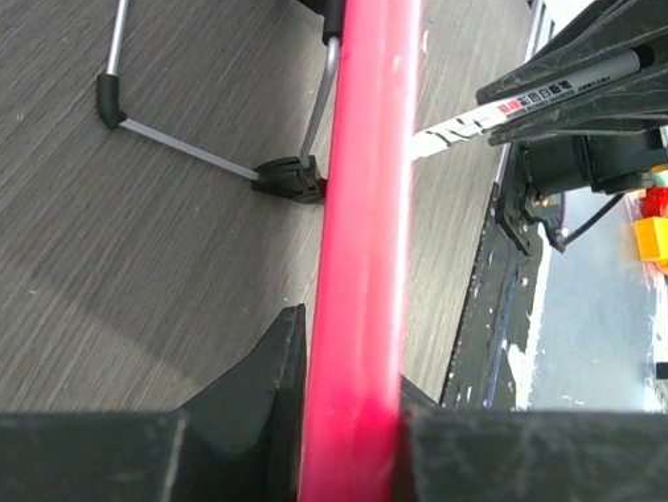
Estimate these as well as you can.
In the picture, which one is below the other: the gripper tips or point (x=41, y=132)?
the gripper tips
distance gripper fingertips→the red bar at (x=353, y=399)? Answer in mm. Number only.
88
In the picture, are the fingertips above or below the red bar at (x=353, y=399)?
above
